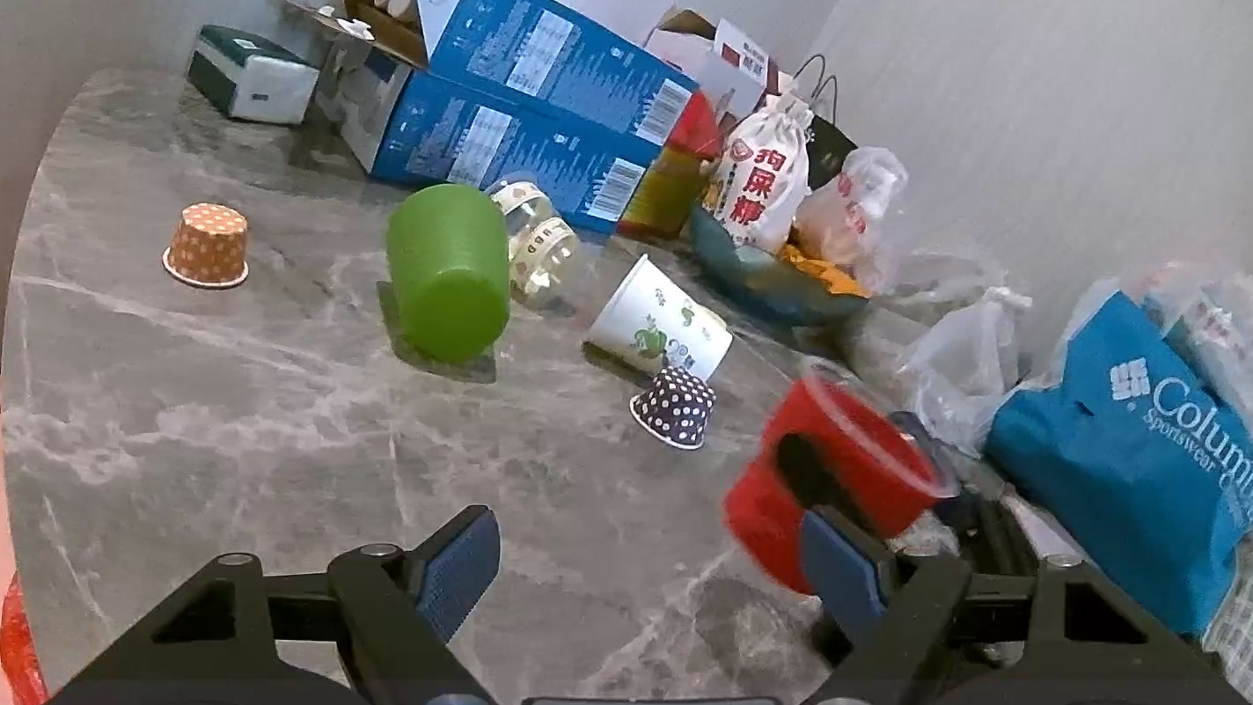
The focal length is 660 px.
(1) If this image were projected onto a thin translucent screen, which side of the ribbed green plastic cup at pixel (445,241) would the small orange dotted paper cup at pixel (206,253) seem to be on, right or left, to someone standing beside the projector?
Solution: left
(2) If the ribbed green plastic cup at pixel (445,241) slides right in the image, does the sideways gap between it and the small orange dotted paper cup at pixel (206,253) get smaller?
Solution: no
